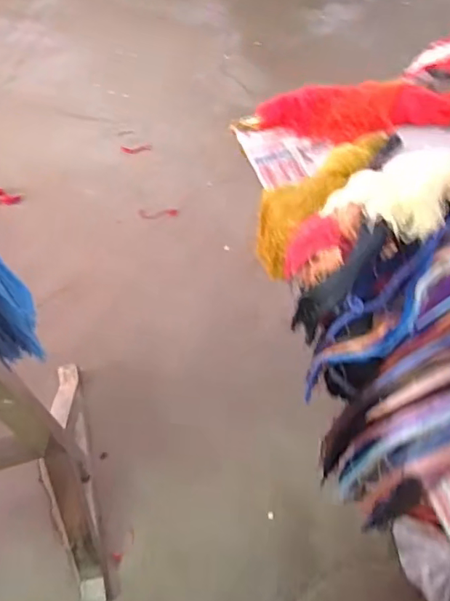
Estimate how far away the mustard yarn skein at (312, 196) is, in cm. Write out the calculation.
Edges: (377, 134), (265, 272)
Physical size ≈ 34.0 cm
Size in the image = √((377 - 265)² + (272 - 134)²) = 178 px
Focal length ≈ 510 px
Distance = focal length × physical size / size in the image = 510 × 34.0 / 178 = 97.4 cm
